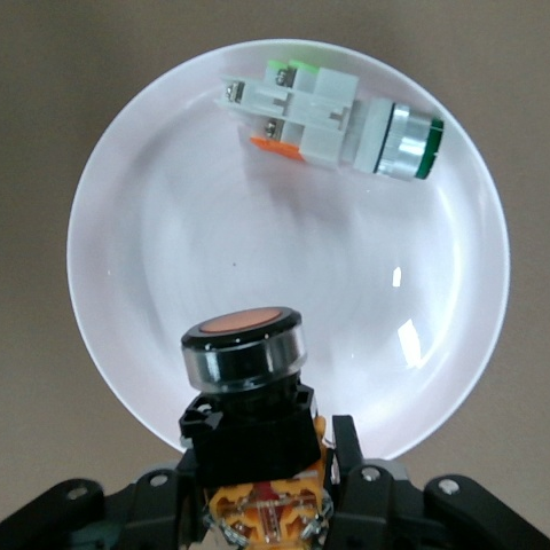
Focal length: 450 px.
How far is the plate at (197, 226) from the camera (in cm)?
18.7
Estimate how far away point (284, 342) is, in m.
0.119
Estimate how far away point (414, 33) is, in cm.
18.1
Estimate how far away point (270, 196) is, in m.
0.196
